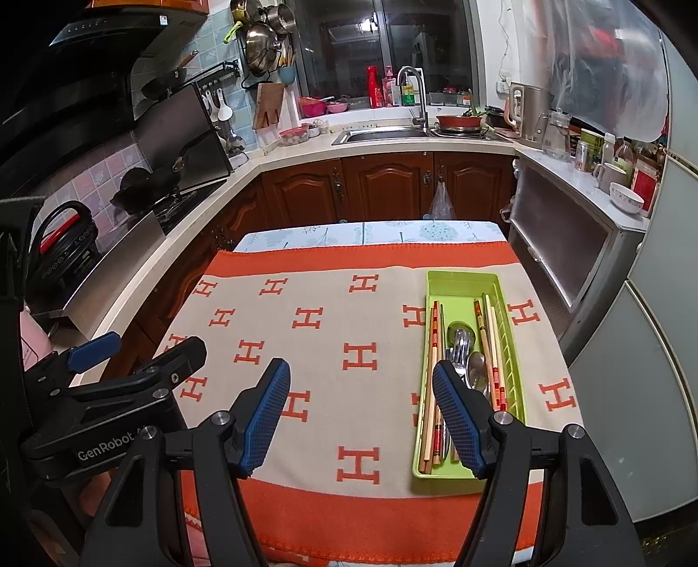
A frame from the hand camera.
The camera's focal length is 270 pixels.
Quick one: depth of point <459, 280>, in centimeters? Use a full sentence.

The range from the camera to point <459, 280> is 40.3 cm.

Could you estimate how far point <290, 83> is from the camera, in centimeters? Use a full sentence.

From the viewpoint of this photo, point <290, 83> is 106.1 cm away.

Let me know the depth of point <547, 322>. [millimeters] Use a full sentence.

Point <547, 322> is at a depth of 340 mm.

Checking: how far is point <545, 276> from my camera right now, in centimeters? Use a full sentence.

From the viewpoint of this photo, point <545, 276> is 78.5 cm away.

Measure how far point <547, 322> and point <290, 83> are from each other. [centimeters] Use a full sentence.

The segment joining point <547, 322> and point <290, 83> has a length of 155.8 cm.

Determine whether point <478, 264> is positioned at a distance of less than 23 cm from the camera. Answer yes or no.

No.

